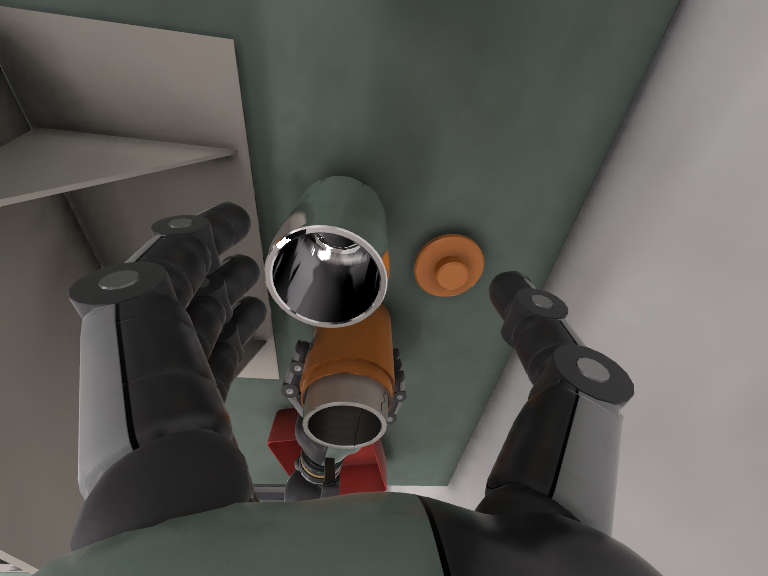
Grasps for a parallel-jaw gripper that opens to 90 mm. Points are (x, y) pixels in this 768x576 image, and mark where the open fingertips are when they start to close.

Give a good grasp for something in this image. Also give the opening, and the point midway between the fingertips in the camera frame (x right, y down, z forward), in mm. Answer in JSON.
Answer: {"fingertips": [[411, 276], [484, 246]], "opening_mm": 90, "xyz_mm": [74, -30, 346]}

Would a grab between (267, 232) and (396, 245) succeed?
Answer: Yes

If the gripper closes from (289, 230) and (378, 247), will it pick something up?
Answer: No

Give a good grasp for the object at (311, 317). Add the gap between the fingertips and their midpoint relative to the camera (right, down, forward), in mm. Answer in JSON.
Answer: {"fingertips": [[269, 242], [390, 272]], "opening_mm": 90, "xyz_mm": [-38, -22, 216]}

